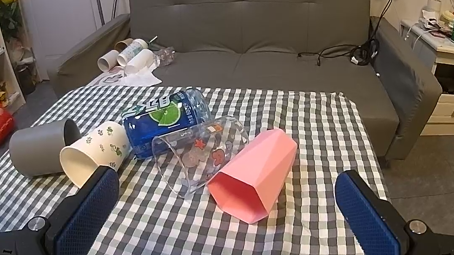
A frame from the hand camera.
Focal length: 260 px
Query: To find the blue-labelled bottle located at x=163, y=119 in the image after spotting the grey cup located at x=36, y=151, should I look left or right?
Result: right
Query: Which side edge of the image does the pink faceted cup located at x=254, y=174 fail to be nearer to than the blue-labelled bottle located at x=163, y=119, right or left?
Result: left
